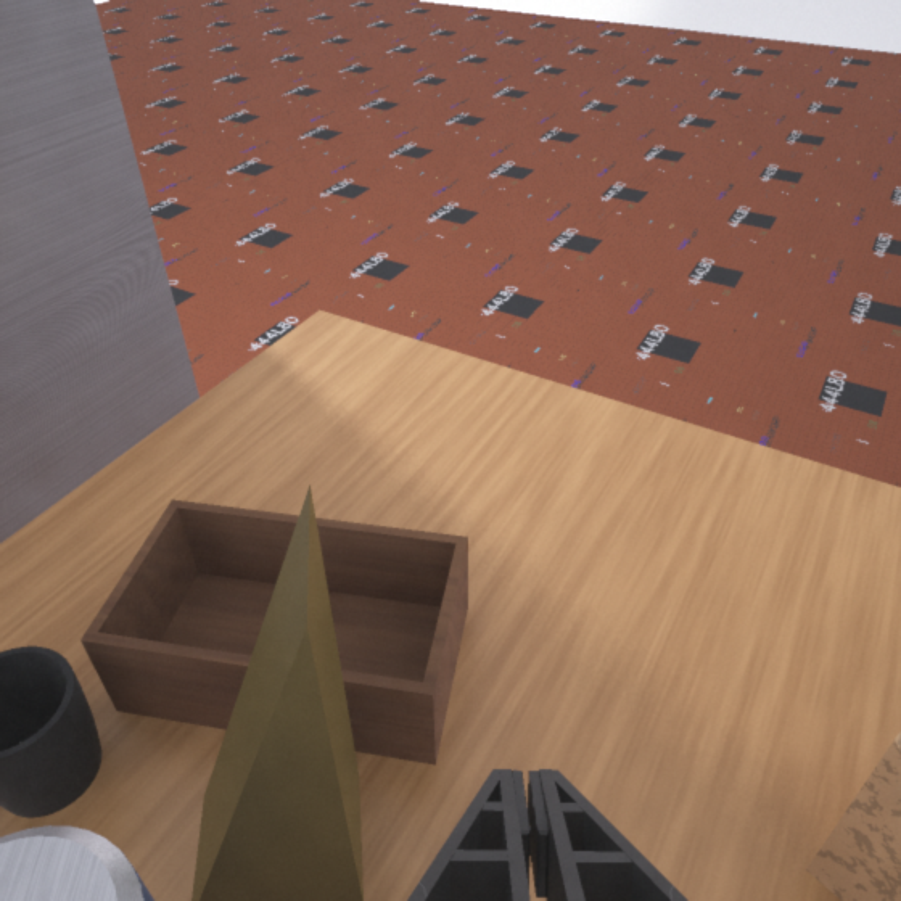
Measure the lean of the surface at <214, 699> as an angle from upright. 0 deg.
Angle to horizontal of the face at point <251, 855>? 90 deg.
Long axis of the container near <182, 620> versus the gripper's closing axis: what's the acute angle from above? 10 deg.
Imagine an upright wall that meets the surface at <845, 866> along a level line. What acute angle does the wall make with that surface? 0 deg.
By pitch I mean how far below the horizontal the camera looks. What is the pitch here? 40 deg.
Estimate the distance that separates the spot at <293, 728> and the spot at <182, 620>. 19.1 cm.
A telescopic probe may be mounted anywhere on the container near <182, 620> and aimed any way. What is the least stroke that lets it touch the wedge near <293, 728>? 1.0 cm.
